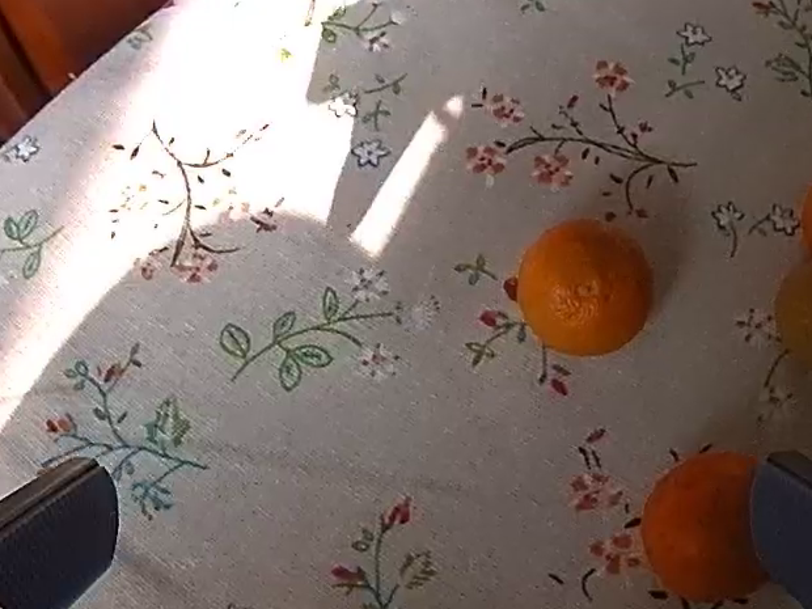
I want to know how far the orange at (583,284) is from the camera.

21.3 centimeters.

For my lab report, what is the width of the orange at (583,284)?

3.1 centimeters.

